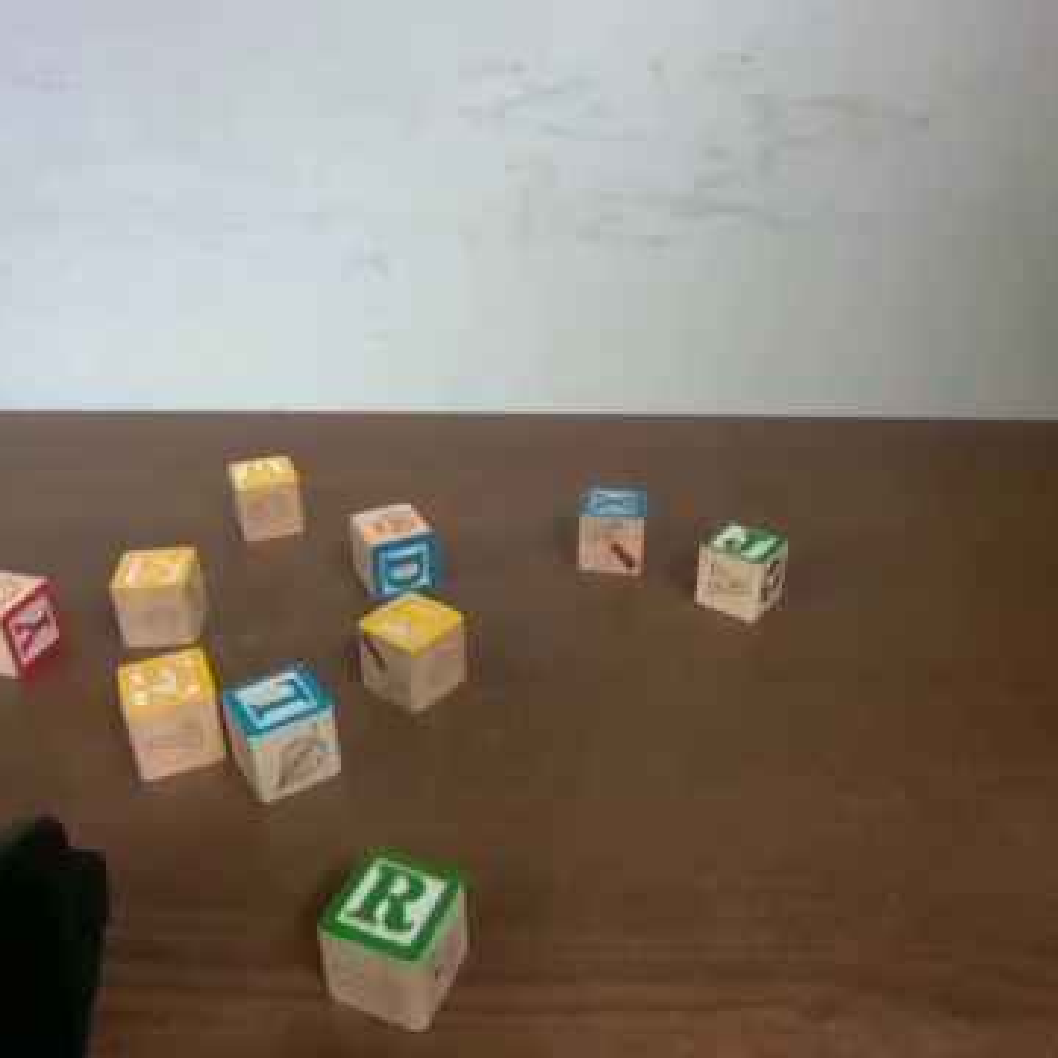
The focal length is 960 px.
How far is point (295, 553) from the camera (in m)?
0.471
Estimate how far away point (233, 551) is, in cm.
47.3
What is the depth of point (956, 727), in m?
0.367
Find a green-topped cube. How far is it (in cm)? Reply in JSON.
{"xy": [745, 553], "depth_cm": 42.1}
